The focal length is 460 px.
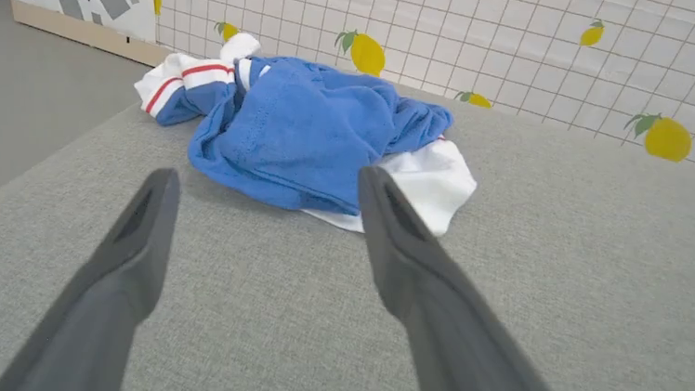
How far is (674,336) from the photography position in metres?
0.287

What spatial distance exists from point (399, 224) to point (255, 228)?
0.198 m

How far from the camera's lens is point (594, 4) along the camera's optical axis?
2.826ft

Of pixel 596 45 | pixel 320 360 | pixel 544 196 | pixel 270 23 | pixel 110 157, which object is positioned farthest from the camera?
pixel 270 23

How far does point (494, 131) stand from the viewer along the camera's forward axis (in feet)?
1.480

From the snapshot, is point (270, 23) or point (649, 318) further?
point (270, 23)

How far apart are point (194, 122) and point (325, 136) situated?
0.144 meters

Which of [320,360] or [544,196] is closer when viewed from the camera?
[320,360]

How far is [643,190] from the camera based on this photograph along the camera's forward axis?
1.371 ft

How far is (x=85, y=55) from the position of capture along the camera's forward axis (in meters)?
1.164

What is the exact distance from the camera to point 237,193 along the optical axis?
0.300 meters

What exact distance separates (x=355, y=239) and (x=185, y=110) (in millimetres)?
177

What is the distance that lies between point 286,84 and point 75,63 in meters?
1.140

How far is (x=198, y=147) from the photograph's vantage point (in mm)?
278

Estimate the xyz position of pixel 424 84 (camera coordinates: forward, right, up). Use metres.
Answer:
(1.011, 0.164, 0.242)

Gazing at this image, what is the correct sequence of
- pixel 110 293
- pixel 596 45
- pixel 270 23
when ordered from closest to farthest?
pixel 110 293 → pixel 596 45 → pixel 270 23

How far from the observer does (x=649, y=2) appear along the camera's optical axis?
0.842m

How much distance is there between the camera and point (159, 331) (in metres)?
0.217

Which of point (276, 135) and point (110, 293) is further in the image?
point (276, 135)

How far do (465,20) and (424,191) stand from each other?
730mm

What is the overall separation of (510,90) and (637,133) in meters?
0.241

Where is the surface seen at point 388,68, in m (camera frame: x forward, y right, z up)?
(1.013, 0.091, 0.283)

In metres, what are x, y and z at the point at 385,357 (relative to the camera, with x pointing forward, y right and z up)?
(0.236, 0.017, -0.078)
